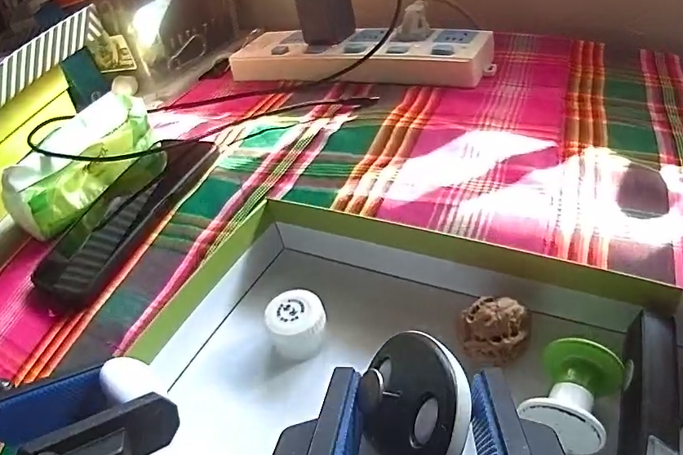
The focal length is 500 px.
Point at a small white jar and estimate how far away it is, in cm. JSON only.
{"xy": [295, 320], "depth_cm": 20.9}
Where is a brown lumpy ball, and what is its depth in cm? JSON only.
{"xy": [494, 326], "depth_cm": 18.9}
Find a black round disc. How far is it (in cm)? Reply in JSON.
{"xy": [415, 428], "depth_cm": 10.3}
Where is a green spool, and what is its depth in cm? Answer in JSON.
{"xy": [578, 362], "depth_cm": 17.1}
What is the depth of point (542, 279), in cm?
20.4
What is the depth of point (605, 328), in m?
0.206
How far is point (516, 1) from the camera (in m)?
0.470
